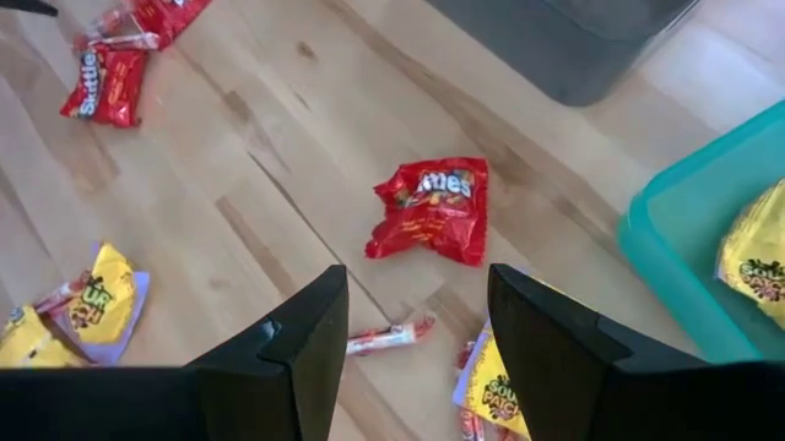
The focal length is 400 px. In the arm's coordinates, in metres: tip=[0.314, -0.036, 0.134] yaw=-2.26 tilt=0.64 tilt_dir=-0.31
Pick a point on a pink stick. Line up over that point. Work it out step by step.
Pink stick: pixel (386, 336)
Going straight down, the gripper lands at: (470, 300)
Gap right in the picture ≈ -0.049 m
Gap up in the picture ≈ -0.021 m
Picture right, in the arm's axes = (cos(yaw), sin(yaw)) = (cos(-2.26), sin(-2.26)) = (-0.636, -0.772)
Picture up, in the arm's axes = (-sin(yaw), cos(yaw)) = (0.772, -0.636)
Move = gap right · picture right + gap up · picture up = -0.049 · (-0.636, -0.772) + (-0.021) · (0.772, -0.636) = (0.015, 0.051) m
Target = tip + move = (0.314, -0.036) + (0.015, 0.051) = (0.329, 0.015) m
Length of the move = √(0.015² + 0.051²) = 0.053 m
Lined up already (within 0.02 m)? 0.053 ≥ 0.02, so no
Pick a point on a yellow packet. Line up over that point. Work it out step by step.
Yellow packet: pixel (754, 256)
Going straight down, the gripper lands at: (470, 300)
Gap right in the picture ≈ 0.143 m
Gap up in the picture ≈ 0.020 m
Picture right, in the arm's axes = (cos(yaw), sin(yaw)) = (cos(-2.26), sin(-2.26)) = (-0.636, -0.772)
Picture up, in the arm's axes = (-sin(yaw), cos(yaw)) = (0.772, -0.636)
Move = gap right · picture right + gap up · picture up = 0.143 · (-0.636, -0.772) + 0.020 · (0.772, -0.636) = (-0.076, -0.123) m
Target = tip + move = (0.314, -0.036) + (-0.076, -0.123) = (0.238, -0.159) m
Length of the move = √((-0.076)² + (-0.123)²) = 0.145 m
Lined up already (within 0.02 m)? 0.145 ≥ 0.02, so no
